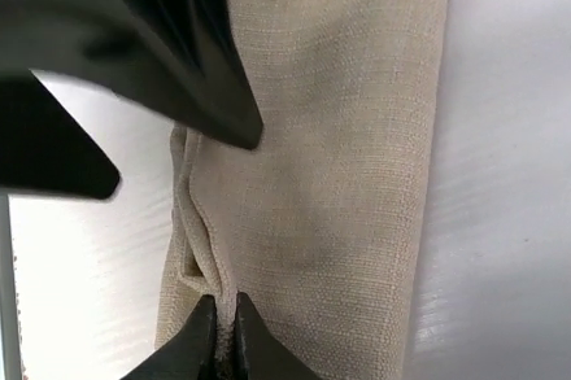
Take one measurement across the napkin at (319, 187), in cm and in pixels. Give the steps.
Real span ≈ 7.9 cm
Endpoints: (174, 172), (423, 199)
Apparent span = sqrt((423 - 174)^2 + (199 - 172)^2) = 250 px
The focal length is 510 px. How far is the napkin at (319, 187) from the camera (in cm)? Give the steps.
Distance = focal length * real span / apparent span = 510 * 7.9 / 250 = 16.1 cm
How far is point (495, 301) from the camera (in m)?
0.14
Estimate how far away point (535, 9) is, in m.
0.15
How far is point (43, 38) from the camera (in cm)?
6.9
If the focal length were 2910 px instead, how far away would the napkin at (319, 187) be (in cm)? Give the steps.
Distance = focal length * real span / apparent span = 2910 * 7.9 / 250 = 92.0 cm
